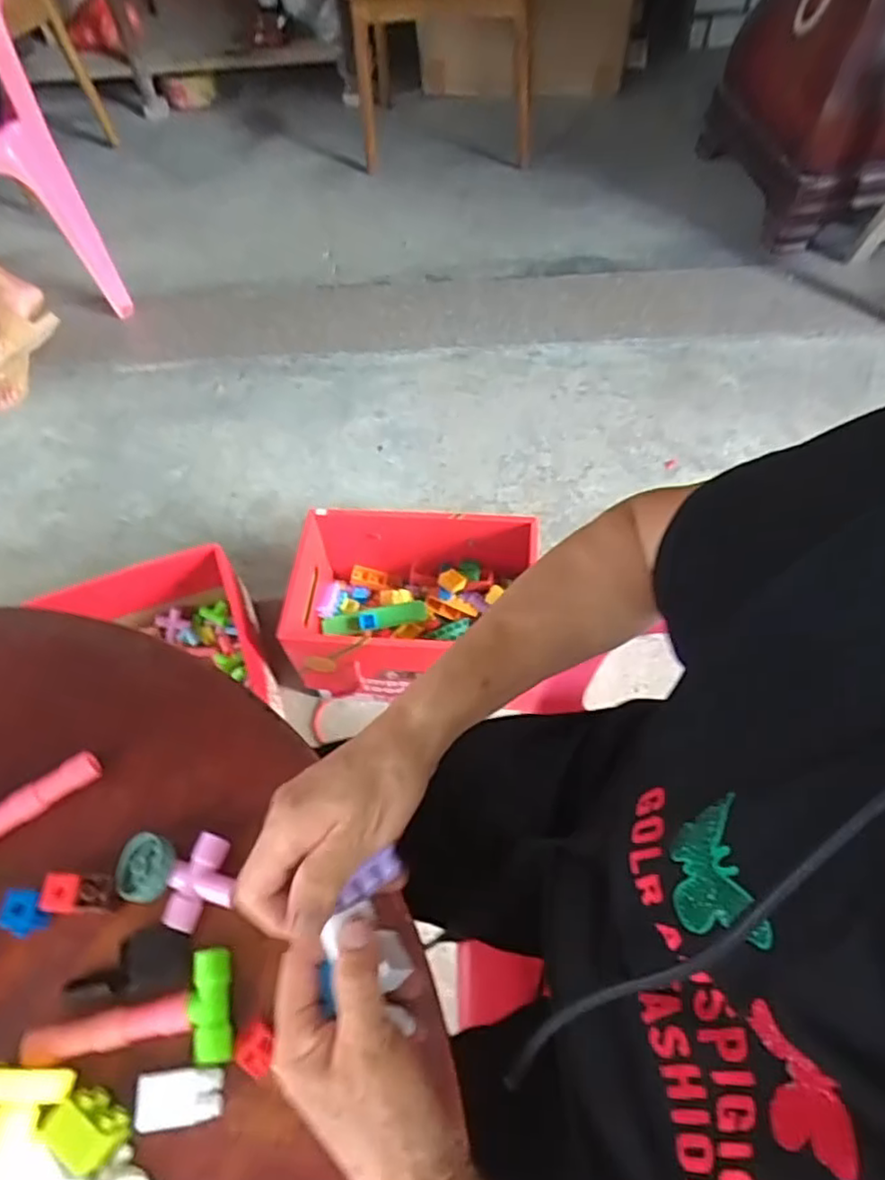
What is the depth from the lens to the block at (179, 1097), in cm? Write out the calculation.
Edge pixels: (134, 1106), (224, 1091)
True span across the line of sight ≈ 5.0 cm
Apparent span = √((224 − 134)² + (1106 − 1091)²) = 91 px
Focal length ≈ 660 px
Distance from the camera = focal length × true span ÷ apparent span = 660 × 5.0 ÷ 91 = 36.3 cm
